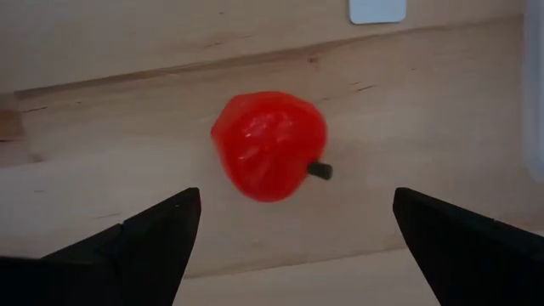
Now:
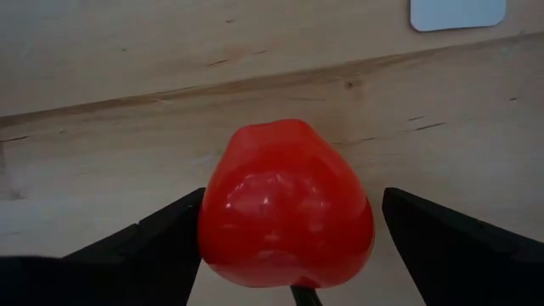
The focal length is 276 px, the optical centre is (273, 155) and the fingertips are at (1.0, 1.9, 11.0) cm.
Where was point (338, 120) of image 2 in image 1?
[304, 85]
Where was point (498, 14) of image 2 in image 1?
[401, 13]
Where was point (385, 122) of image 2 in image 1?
[336, 86]
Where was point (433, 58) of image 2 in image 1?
[364, 42]
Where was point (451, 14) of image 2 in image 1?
[374, 13]
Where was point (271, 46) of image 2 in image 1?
[254, 32]
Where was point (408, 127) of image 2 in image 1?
[351, 88]
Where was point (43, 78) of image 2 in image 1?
[58, 56]
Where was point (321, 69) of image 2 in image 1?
[291, 49]
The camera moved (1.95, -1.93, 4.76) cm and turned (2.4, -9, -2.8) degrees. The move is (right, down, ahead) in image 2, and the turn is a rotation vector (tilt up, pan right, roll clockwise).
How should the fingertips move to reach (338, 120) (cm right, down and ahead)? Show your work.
Match in image 1: (304, 85)
Lens distortion: small
With the camera's turn undone = (304, 85) rotated by (-2.4, 9, 2.8) degrees = (352, 98)
Shift in y = 98 - 120 = -22 px
Pixels from centre = 98 - 155 = -57 px
Depth = (focal length * move down - pixels from centre * move ahead) / shift = (276 * (-1.93) - (-57) * 4.76) / (-22) = (-532.68 - (-271.32)) / (-22) = -261.36 / (-22) = 11.9 cm
Right of the camera = (x - centre x) * depth / focal length = (338 - 273) * 11.9 / 276 = 2.8 cm
Down from the camera = (y - centre y) * depth / focal length = (120 - 155) * 11.9 / 276 = -1.5 cm
From the fingertips = (right, down, depth) - fingertips = (2.8, -1.5, 11.9) - (1.0, 1.9, 11.0) = (1.8, -3.4, 0.9) cm
If I closed now, would that point be between the fingertips? no
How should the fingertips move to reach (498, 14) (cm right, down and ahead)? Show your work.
Match in image 1: (401, 13)
Lens distortion: small
With the camera's turn undone = (401, 13) rotated by (-2.4, 9, 2.8) degrees = (462, 23)
Shift in x = 462 - 498 = -36 px
Pixels from centre = 462 - 273 = 189 px
Depth = (focal length * move right - pixels from centre * move ahead) / shift = (276 * 1.95 - 189 * 4.76) / (-36) = (538.2 - 899.64) / (-36) = -361.44 / (-36) = 10.0 cm
Right of the camera ~ 8.2 cm
Down from the camera ~ -5.2 cm
From the fingertips = (right, down, depth) - fingertips = (8.2, -5.2, 10.0) - (1.0, 1.9, 11.0) = (7.2, -7.1, -1.0) cm
If I closed now, would that point be between the fingertips? no
